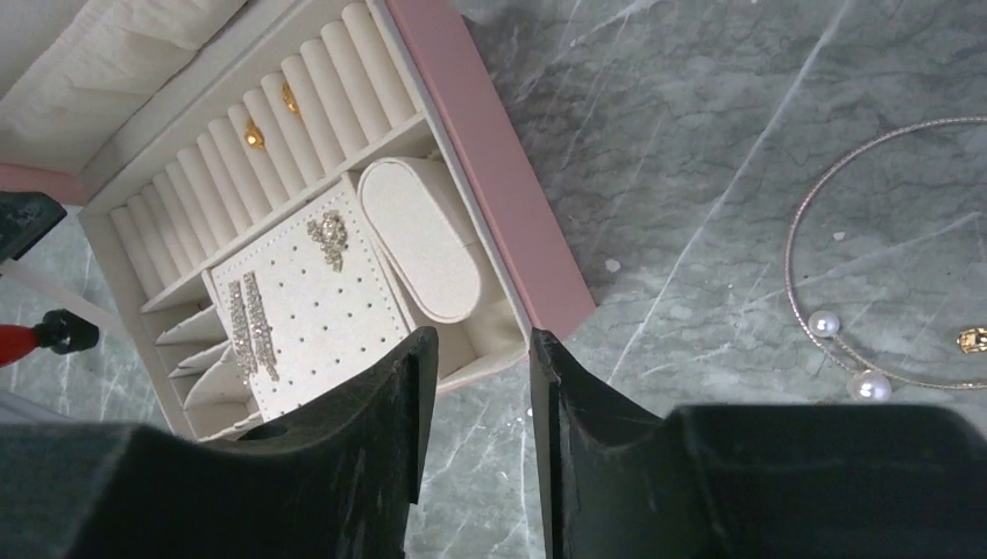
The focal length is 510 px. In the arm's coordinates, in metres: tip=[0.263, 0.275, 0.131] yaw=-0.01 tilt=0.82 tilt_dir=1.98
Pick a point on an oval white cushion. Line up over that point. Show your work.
Oval white cushion: pixel (409, 195)
Spot straight below the gripper: (554, 300)
Error right in the image ≈ -0.049 m
Error up in the image ≈ 0.044 m
Image right, in the arm's axes = (cos(yaw), sin(yaw)) = (cos(-0.01), sin(-0.01)) = (1.000, -0.010)
Image up, in the arm's axes = (-sin(yaw), cos(yaw)) = (0.010, 1.000)
Move = error right * image right + error up * image up = -0.049 * (1.000, -0.010) + 0.044 * (0.010, 1.000) = (-0.049, 0.044) m
Goal = tip + move = (0.263, 0.275) + (-0.049, 0.044) = (0.214, 0.319) m
Distance to move = sqrt((-0.049)^2 + 0.044^2) = 0.066 m
Lined up to begin with (within 0.02 m)? 0.066 >= 0.02, so no
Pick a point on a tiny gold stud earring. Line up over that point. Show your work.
Tiny gold stud earring: pixel (251, 136)
Spot straight below the gripper: (554, 300)
Error right in the image ≈ -0.148 m
Error up in the image ≈ 0.073 m
Image right, in the arm's axes = (cos(yaw), sin(yaw)) = (cos(-0.01), sin(-0.01)) = (1.000, -0.010)
Image up, in the arm's axes = (-sin(yaw), cos(yaw)) = (0.010, 1.000)
Move = error right * image right + error up * image up = -0.148 * (1.000, -0.010) + 0.073 * (0.010, 1.000) = (-0.147, 0.074) m
Goal = tip + move = (0.263, 0.275) + (-0.147, 0.074) = (0.116, 0.349) m
Distance to move = sqrt((-0.147)^2 + 0.074^2) = 0.165 m
Lined up to begin with (within 0.02 m)? 0.165 >= 0.02, so no
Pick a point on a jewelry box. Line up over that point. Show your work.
Jewelry box: pixel (317, 216)
Spot straight below the gripper: (554, 300)
Error right in the image ≈ -0.106 m
Error up in the image ≈ 0.035 m
Image right, in the arm's axes = (cos(yaw), sin(yaw)) = (cos(-0.01), sin(-0.01)) = (1.000, -0.010)
Image up, in the arm's axes = (-sin(yaw), cos(yaw)) = (0.010, 1.000)
Move = error right * image right + error up * image up = -0.106 * (1.000, -0.010) + 0.035 * (0.010, 1.000) = (-0.106, 0.036) m
Goal = tip + move = (0.263, 0.275) + (-0.106, 0.036) = (0.157, 0.311) m
Distance to move = sqrt((-0.106)^2 + 0.036^2) = 0.112 m
Lined up to begin with (within 0.02 m)? 0.112 >= 0.02, so no
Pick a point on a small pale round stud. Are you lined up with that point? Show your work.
Small pale round stud: pixel (868, 384)
Spot straight below the gripper: (554, 300)
Error right in the image ≈ 0.125 m
Error up in the image ≈ -0.039 m
Image right, in the arm's axes = (cos(yaw), sin(yaw)) = (cos(-0.01), sin(-0.01)) = (1.000, -0.010)
Image up, in the arm's axes = (-sin(yaw), cos(yaw)) = (0.010, 1.000)
Move = error right * image right + error up * image up = 0.125 * (1.000, -0.010) + (-0.039) * (0.010, 1.000) = (0.125, -0.040) m
Goal = tip + move = (0.263, 0.275) + (0.125, -0.040) = (0.388, 0.235) m
Distance to move = sqrt(0.125^2 + (-0.040)^2) = 0.131 m
Lined up (within 0.02 m)? 0.131 >= 0.02, so no
